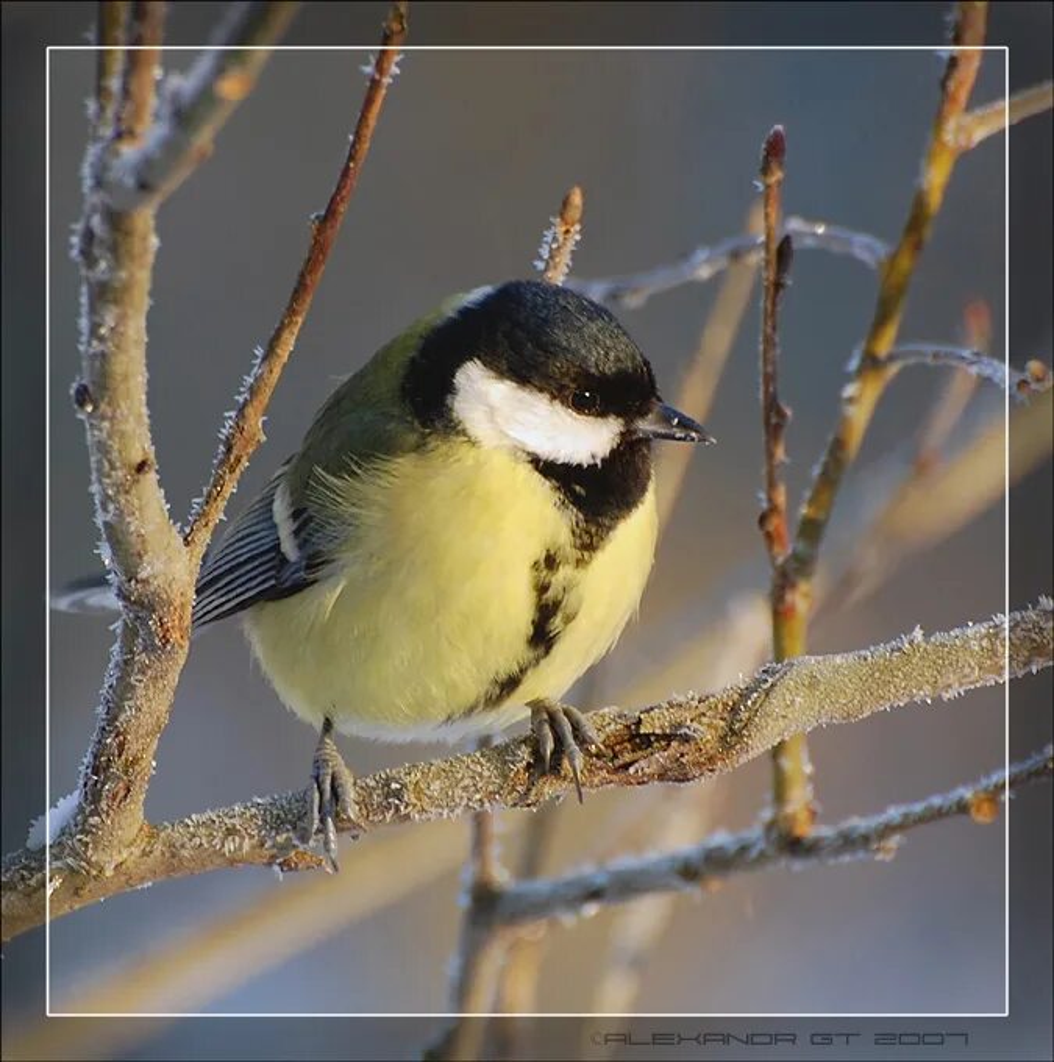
the great tit range from camera: 27.9 cm
the great tit at (456, 530) / the thin twig at (776, 494) distance: 5.1 cm
farther from lens, the surface at (125, 425) or the surface at (978, 481): the surface at (978, 481)
depth to the surface at (747, 645): 32.8 cm
straight-line distance the surface at (961, 589) to the surface at (978, 481): 1.9 cm
distance camera to the thin twig at (776, 494): 29.3 cm
straight-line distance the surface at (747, 645) to the surface at (125, 425): 13.8 cm
